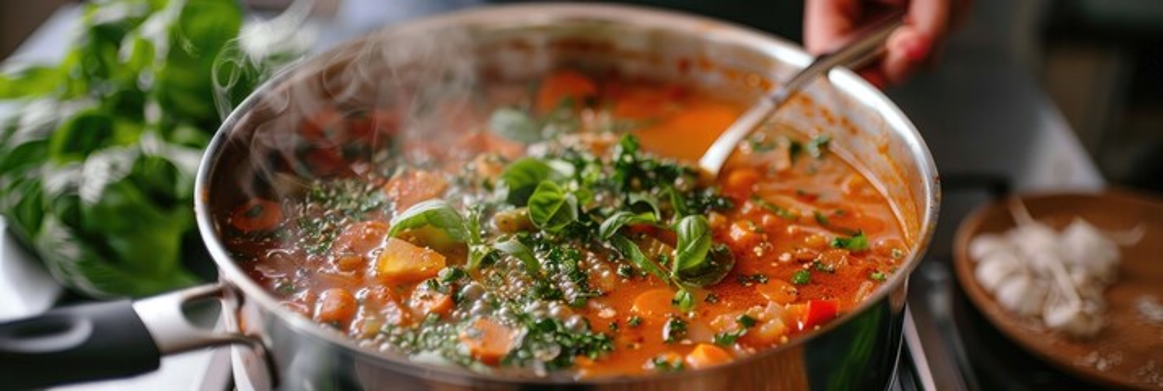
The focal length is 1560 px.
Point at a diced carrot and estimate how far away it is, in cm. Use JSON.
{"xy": [406, 263], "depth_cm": 53.7}
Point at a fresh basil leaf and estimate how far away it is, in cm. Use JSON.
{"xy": [432, 219], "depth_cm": 53.3}
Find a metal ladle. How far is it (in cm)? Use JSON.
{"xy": [789, 88], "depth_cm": 60.6}
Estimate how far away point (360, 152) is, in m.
0.622
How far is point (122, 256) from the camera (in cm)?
60.6
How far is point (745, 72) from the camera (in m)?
0.658
